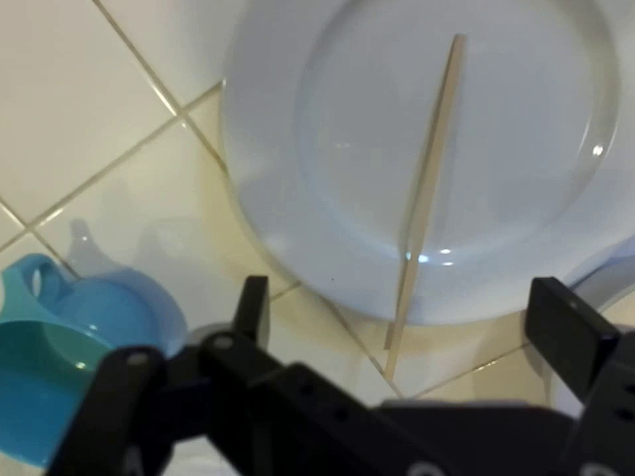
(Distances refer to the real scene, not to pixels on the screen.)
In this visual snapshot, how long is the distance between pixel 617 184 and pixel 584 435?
202 mm

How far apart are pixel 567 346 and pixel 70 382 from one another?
0.271 meters

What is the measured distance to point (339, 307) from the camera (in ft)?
0.949

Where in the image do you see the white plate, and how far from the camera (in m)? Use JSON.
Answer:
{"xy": [282, 132], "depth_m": 0.228}

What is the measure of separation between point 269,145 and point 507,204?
12.5 centimetres

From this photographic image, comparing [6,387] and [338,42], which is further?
[6,387]

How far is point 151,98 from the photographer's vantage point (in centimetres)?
23.8

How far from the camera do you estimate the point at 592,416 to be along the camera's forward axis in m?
0.083

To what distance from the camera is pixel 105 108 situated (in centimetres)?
24.0

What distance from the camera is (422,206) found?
0.251m

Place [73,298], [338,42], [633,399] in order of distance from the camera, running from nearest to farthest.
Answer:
[633,399] → [338,42] → [73,298]

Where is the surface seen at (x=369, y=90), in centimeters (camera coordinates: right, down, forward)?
(2.4, -6.9, 22.7)

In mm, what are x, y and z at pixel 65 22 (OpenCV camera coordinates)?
(-117, -100, 223)

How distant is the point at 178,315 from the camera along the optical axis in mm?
291

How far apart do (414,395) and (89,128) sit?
0.250 m

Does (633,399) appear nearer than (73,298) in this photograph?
Yes

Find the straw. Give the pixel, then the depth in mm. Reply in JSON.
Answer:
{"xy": [432, 165], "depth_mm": 243}

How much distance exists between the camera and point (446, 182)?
24.6 centimetres

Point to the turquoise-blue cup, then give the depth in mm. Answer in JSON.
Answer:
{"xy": [17, 390], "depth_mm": 265}

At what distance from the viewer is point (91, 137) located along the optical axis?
0.246 meters
